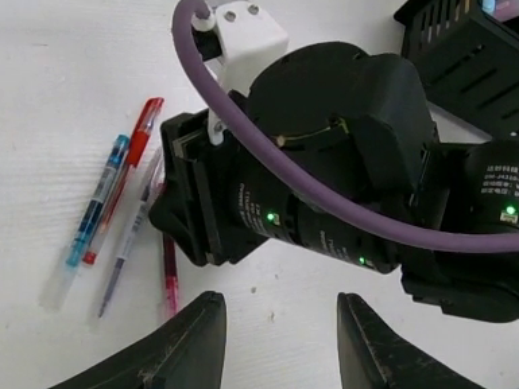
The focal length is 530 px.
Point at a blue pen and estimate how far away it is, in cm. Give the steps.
Location: (90, 220)
Edge pixels: (70, 267), (125, 137)
Apparent size = √((125 - 70)² + (267 - 137)²) = 141 px
Physical size ≈ 11.0 cm
Depth = focal length × physical size / apparent size = 530 × 11.0 / 141 = 41.3 cm
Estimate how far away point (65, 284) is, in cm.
36.9
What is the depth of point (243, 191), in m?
0.30
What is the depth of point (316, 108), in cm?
20.7
